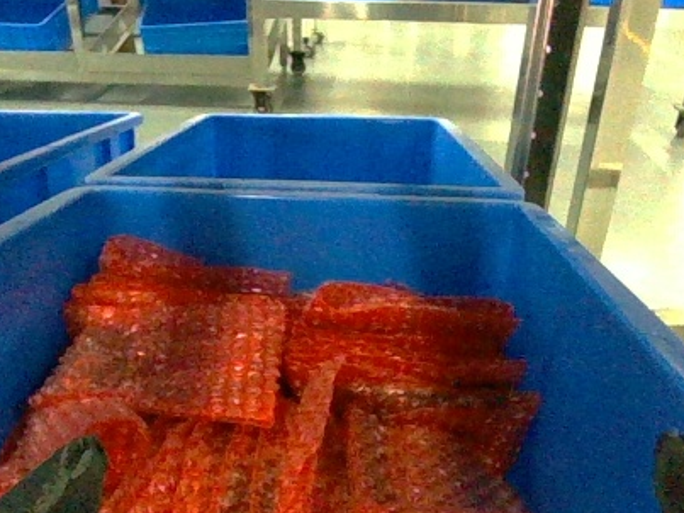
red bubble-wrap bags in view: Yes.
